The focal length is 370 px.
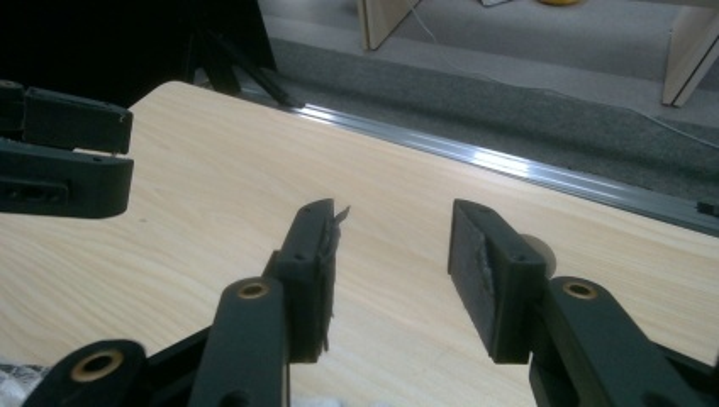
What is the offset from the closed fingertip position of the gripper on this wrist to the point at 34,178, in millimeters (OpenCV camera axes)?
(-115, -17, 7)

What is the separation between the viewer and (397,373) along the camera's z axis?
0.876ft

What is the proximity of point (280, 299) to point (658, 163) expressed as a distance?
138.2cm

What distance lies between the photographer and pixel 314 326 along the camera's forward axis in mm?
76

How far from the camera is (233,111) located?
483mm

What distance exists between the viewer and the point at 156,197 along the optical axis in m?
0.41

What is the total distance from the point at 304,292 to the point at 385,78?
5.089 ft

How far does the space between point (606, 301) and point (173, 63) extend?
4.946 ft

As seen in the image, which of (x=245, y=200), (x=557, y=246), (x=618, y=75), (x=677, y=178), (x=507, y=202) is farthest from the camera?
(x=618, y=75)

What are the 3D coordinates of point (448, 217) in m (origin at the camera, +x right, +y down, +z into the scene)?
(0.084, 0.012, 0.343)

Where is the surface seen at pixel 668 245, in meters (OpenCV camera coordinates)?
(0.255, 0.033, 0.299)

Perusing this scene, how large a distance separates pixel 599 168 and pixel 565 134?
16.2 cm

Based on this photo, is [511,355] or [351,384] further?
[351,384]

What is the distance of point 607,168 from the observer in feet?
3.65

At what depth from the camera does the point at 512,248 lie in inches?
2.86

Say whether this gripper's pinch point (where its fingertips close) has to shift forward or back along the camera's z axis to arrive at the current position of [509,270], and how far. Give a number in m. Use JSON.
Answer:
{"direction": "back", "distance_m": 0.044}

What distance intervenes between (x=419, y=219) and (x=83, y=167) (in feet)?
0.89

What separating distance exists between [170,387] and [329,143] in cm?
37.9

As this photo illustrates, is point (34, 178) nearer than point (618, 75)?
Yes

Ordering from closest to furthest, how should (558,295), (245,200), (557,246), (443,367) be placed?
(558,295)
(443,367)
(557,246)
(245,200)

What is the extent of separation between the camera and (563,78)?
4.532 feet

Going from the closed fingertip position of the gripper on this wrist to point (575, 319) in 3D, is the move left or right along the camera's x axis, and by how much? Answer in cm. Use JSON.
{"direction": "right", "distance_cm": 2.6}

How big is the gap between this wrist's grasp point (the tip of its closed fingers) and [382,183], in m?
0.27

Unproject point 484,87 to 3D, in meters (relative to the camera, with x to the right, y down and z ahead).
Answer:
(0.485, -0.451, 1.410)

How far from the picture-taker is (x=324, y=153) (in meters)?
0.42

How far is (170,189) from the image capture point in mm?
411

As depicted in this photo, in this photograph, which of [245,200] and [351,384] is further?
[245,200]
